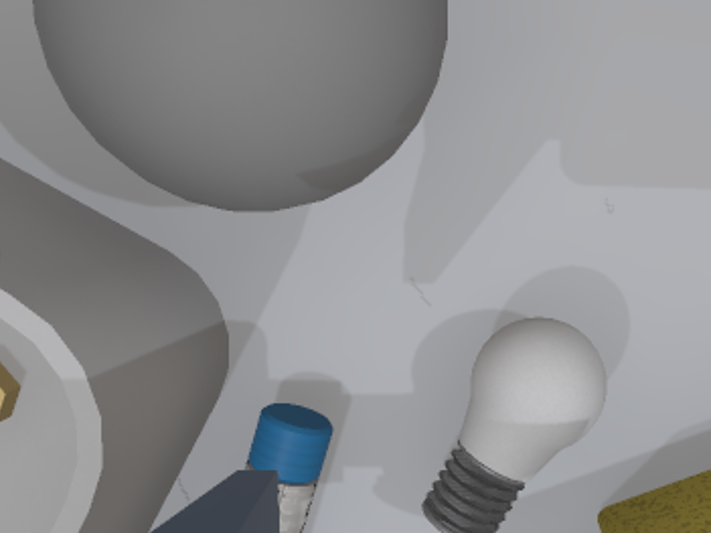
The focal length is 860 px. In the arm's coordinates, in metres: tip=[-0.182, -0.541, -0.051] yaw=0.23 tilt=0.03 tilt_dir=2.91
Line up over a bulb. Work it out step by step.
Bulb: at (515, 422)
Where the gripper would land: (506, 437)
Error right in the picture ≈ 0.002 m
Error up in the picture ≈ 0.004 m
Picture right, in the arm's axes = (cos(yaw), sin(yaw)) = (cos(0.23), sin(0.23)) = (0.974, 0.228)
Picture up, in the arm's axes = (-sin(yaw), cos(yaw)) = (-0.228, 0.974)
Move = error right × picture right + error up × picture up = 0.002 × (0.974, 0.228) + 0.004 × (-0.228, 0.974) = (0.001, 0.004) m
New position = tip + move = (-0.182, -0.541) + (0.001, 0.004) = (-0.181, -0.537) m
Distance to move = √(0.001² + 0.004²) = 0.004 m
Lined up to begin with (within 0.02 m)? 0.004 < 0.02, so yes
